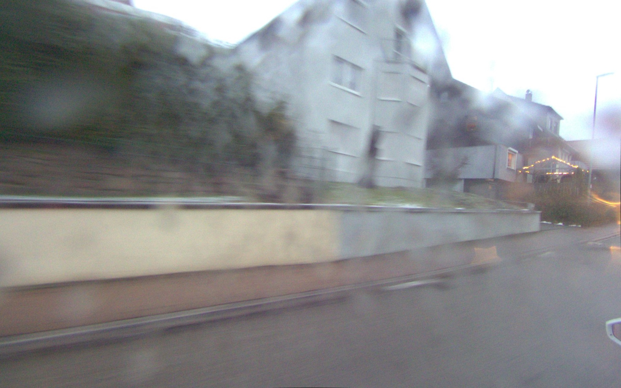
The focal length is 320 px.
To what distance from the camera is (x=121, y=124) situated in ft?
21.7

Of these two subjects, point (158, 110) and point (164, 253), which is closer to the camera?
point (164, 253)

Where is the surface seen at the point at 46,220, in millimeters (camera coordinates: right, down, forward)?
(-3924, 342, 4685)

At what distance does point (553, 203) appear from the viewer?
18.2 metres

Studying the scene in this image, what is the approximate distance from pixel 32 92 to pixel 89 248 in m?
3.42

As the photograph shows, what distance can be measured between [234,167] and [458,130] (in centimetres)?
2060

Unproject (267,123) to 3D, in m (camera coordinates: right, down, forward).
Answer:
(-1.51, -2.32, 10.63)

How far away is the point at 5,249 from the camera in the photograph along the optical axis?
449 cm

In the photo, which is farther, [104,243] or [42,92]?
[42,92]

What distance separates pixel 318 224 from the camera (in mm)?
6460

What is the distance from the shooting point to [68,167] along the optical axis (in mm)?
6539

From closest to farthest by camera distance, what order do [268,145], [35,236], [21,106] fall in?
1. [35,236]
2. [21,106]
3. [268,145]

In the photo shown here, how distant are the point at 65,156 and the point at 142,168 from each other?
4.60 ft

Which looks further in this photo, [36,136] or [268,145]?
[268,145]

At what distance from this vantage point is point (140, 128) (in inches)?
266

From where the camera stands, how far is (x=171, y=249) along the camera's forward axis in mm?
5394

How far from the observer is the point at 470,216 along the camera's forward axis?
10194 mm

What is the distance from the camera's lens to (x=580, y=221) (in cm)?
1732

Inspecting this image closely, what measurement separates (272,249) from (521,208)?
12.1 m

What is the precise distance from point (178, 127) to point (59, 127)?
7.14 feet

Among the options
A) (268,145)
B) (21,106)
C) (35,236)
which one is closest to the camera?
(35,236)

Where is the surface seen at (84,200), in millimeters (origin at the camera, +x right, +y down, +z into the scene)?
(-3719, 66, 5186)

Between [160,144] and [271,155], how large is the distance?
13.8 feet
